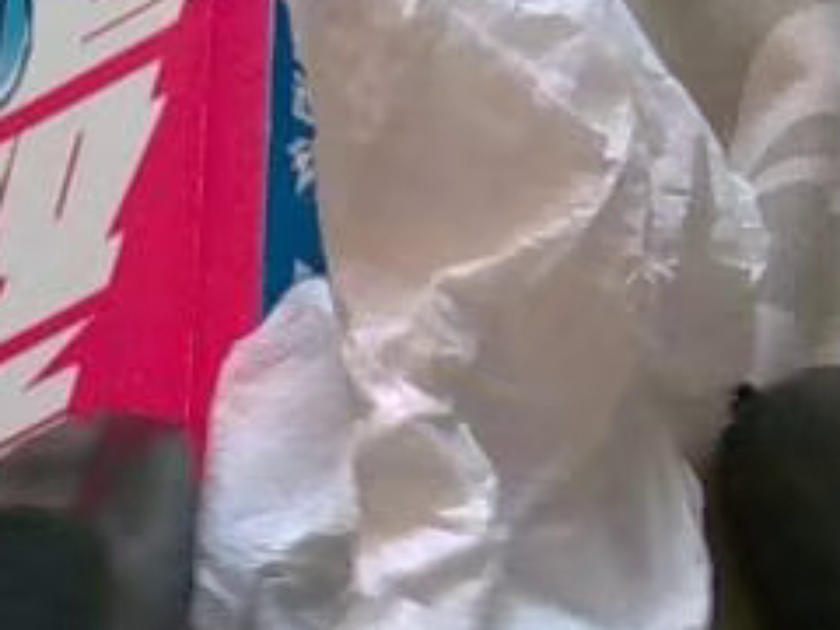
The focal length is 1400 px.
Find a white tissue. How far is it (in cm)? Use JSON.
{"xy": [453, 547], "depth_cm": 9.1}
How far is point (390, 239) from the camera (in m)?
0.10
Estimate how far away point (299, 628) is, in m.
0.10
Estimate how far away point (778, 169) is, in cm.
11.5
